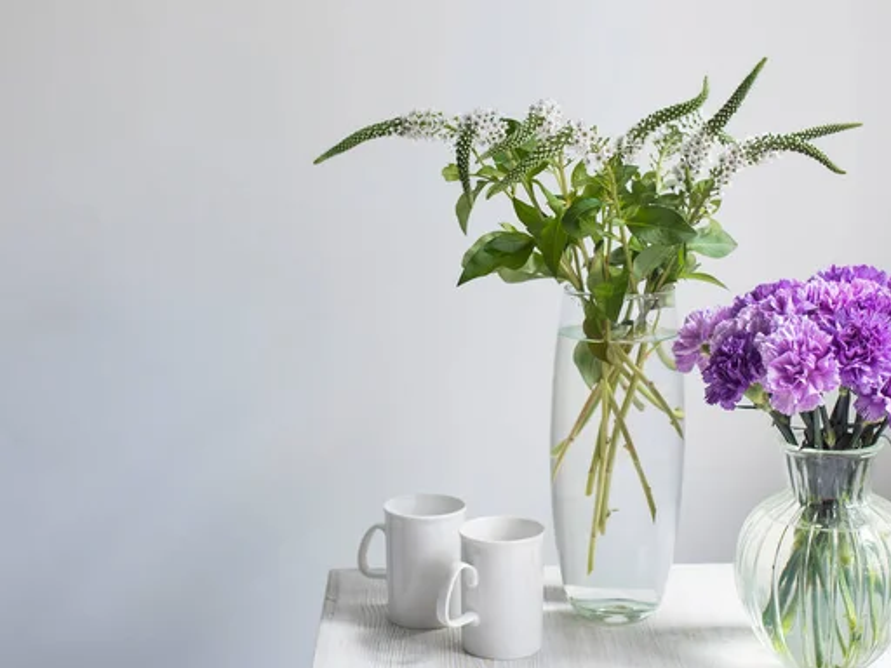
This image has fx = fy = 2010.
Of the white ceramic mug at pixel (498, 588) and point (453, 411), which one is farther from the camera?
point (453, 411)
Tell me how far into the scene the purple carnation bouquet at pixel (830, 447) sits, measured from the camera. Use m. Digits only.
1.53
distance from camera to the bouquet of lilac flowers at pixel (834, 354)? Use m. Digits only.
1.46
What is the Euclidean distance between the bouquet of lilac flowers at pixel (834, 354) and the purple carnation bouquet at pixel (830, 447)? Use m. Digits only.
0.10
